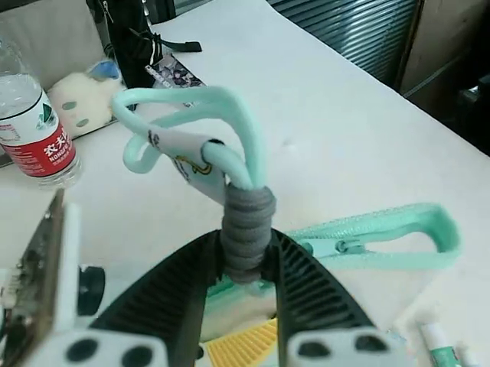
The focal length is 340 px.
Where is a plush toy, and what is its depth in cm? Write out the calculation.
Location: (77, 95)
Endpoints: (79, 73), (102, 126)
Apparent size = sqrt((102 - 79)^2 + (126 - 73)^2) = 58 px
Physical size: about 7.6 cm
Depth = focal length * physical size / apparent size = 340 * 7.6 / 58 = 44.6 cm
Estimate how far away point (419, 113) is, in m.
0.503
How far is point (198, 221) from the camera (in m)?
0.391
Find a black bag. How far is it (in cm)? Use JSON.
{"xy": [134, 39], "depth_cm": 45.4}
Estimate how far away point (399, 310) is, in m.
0.348
